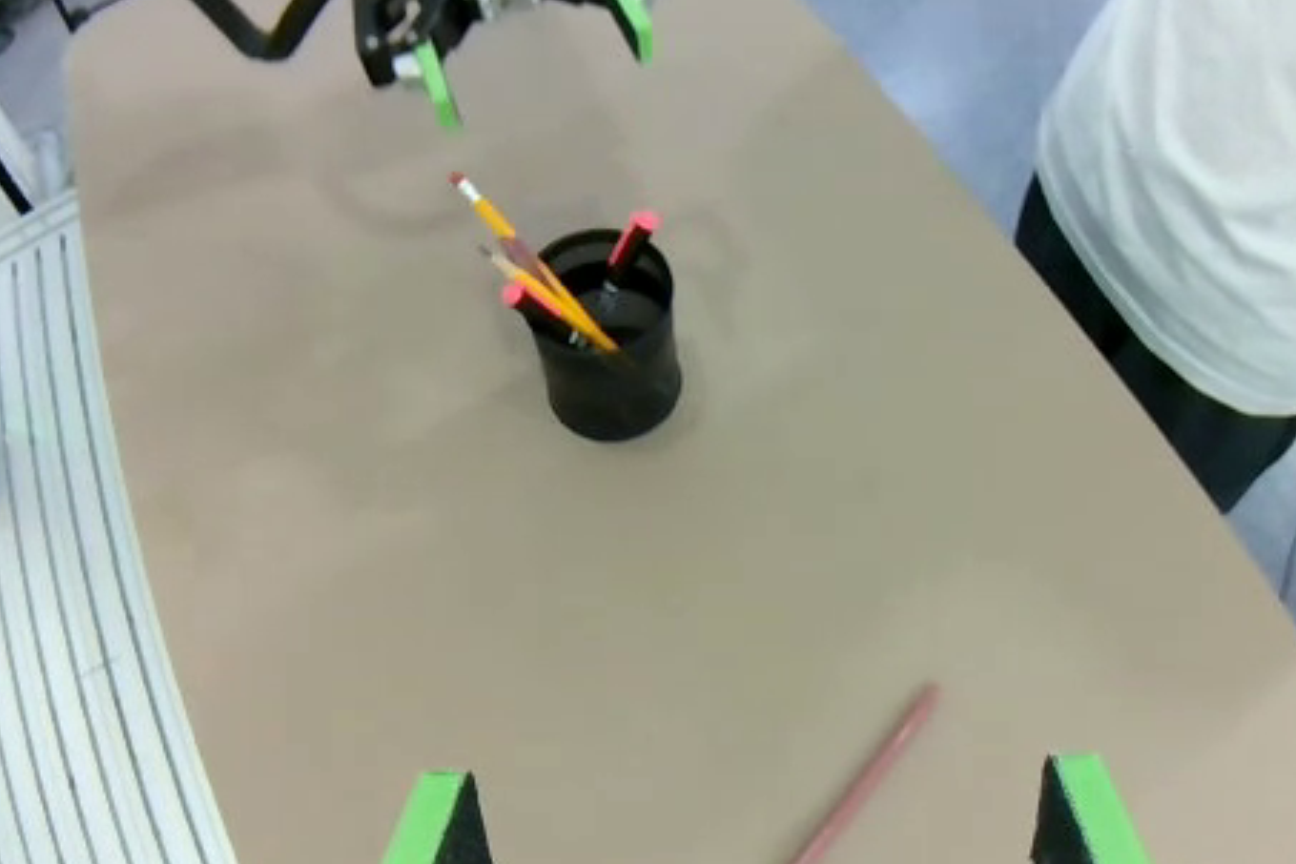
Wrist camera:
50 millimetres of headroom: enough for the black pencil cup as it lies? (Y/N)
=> N
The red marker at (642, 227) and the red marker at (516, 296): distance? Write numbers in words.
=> seventy-six millimetres
